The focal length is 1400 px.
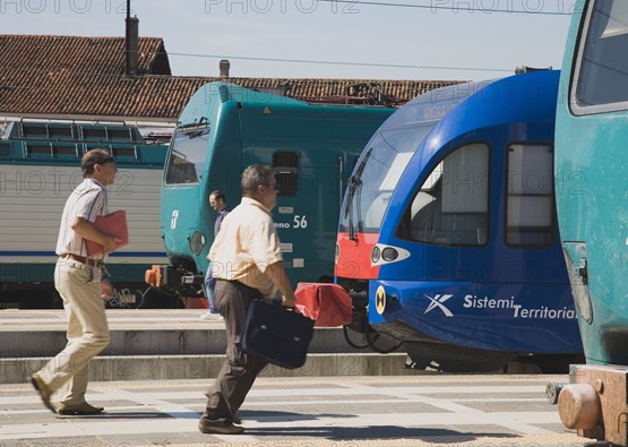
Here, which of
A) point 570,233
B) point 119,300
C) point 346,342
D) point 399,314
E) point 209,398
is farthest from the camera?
point 119,300

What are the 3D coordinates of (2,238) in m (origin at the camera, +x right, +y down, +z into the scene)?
(-5.86, 0.28, 26.44)

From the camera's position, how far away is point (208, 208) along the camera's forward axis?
20.8 m

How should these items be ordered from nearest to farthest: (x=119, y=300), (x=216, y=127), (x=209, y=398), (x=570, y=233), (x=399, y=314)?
1. (x=570, y=233)
2. (x=209, y=398)
3. (x=399, y=314)
4. (x=216, y=127)
5. (x=119, y=300)

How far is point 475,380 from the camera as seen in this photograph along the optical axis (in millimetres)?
12852

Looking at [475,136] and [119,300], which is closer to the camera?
[475,136]

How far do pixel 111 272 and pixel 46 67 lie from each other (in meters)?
36.5

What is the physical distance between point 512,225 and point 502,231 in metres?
0.11

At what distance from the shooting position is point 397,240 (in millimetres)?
12858

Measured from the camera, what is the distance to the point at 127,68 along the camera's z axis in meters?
61.1

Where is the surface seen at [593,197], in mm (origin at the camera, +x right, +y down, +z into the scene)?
(1206, -112, 6058)

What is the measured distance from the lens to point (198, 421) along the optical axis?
381 inches

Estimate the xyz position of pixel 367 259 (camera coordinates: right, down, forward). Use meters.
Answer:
(0.51, 0.35, 13.47)

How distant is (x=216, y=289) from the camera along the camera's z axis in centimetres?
902

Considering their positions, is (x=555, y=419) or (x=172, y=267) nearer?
(x=555, y=419)

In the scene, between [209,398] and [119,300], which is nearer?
[209,398]

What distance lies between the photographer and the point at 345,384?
1235 centimetres

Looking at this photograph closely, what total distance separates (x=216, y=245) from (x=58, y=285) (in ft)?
4.13

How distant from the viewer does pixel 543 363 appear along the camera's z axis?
14.2 m

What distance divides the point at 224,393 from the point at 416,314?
12.9ft

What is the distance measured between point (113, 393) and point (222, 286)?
2.96 meters

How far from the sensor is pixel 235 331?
885cm

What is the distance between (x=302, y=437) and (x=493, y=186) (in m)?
4.51
